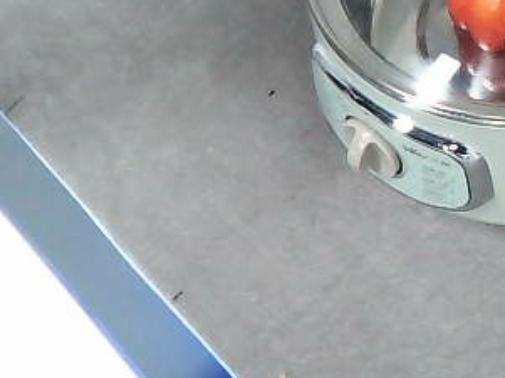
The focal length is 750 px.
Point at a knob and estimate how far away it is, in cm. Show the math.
Position in the image: (373, 153)
Endpoints: (346, 138), (398, 172)
Size in pixels = √((398 − 346)² + (172 − 138)²) = 62 px
Actual size ≈ 3.2 cm
Distance from the camera = focal length × actual size ÷ size in pixels = 750 × 3.2 ÷ 62 = 38.7 cm
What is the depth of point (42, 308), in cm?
51.7
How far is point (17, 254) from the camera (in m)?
0.537
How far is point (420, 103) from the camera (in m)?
0.345
